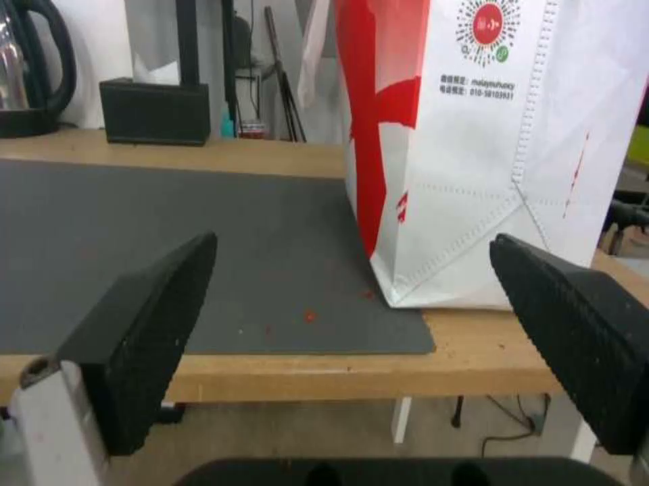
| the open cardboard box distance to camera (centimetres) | not in the image |
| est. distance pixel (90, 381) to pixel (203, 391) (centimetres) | 20.1 |
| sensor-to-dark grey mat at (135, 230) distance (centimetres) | 40.1 |
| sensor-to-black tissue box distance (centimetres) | 71.2 |
